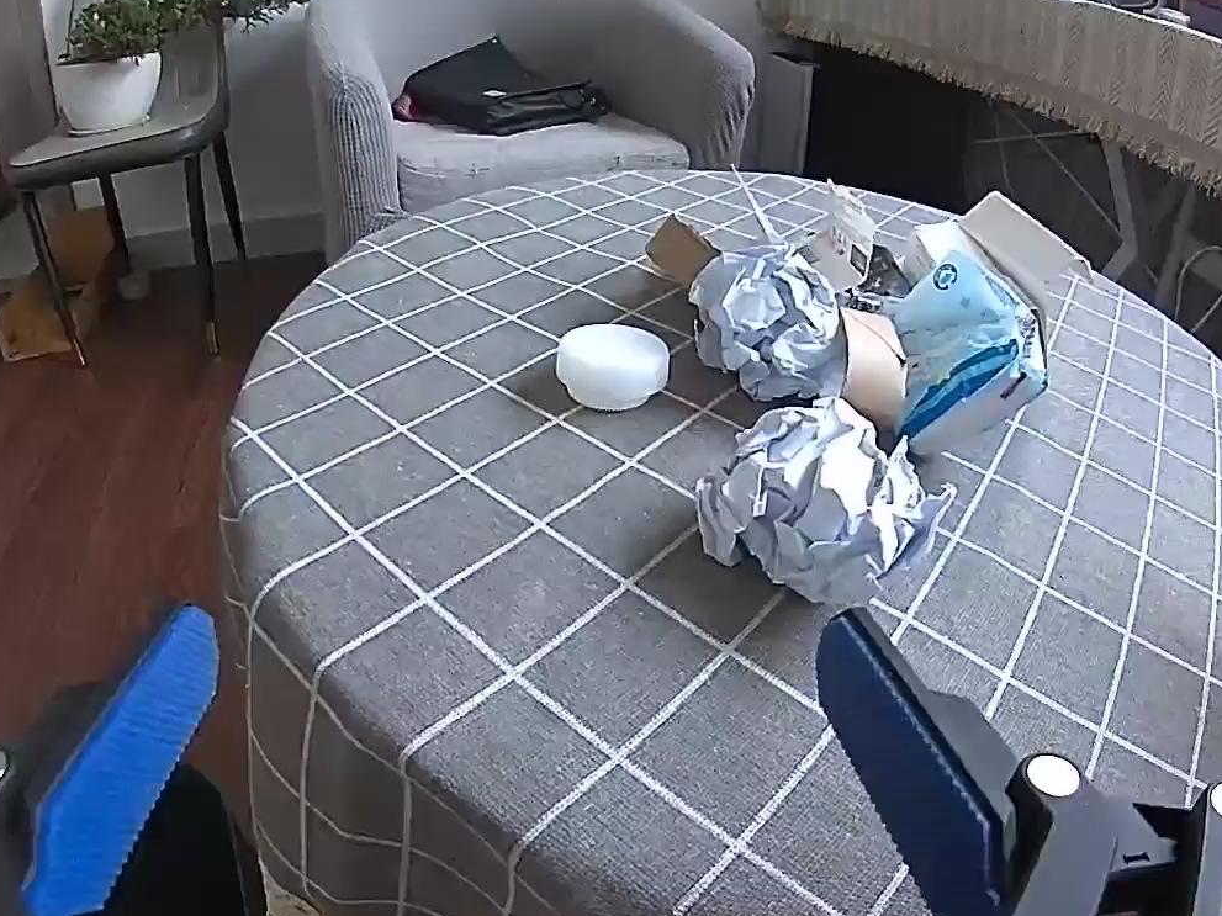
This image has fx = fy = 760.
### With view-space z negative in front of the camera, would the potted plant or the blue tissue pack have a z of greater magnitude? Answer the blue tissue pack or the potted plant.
the potted plant

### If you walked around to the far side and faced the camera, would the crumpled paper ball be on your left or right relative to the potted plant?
left

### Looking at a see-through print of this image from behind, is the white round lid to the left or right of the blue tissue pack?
right

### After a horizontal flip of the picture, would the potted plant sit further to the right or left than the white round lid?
right

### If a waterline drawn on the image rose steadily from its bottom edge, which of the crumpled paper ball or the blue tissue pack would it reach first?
the crumpled paper ball

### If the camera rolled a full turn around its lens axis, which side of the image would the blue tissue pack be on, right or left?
right

